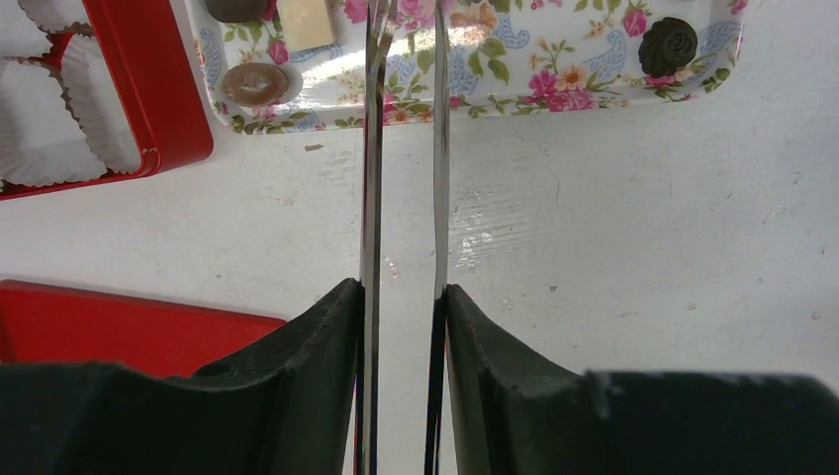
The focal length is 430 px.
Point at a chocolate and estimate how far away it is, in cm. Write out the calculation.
Pixel: (254, 83)
Opposite edges: (222, 85), (288, 85)
Apparent span = 288 − 222 = 66 px
Physical span ≈ 3.8 cm
Depth = focal length × physical span ÷ apparent span = 430 × 3.8 ÷ 66 = 24.8 cm
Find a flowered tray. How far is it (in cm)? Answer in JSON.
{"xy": [543, 56], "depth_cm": 24.2}
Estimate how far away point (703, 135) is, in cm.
25.1
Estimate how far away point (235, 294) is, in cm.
32.1
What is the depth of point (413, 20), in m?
0.242
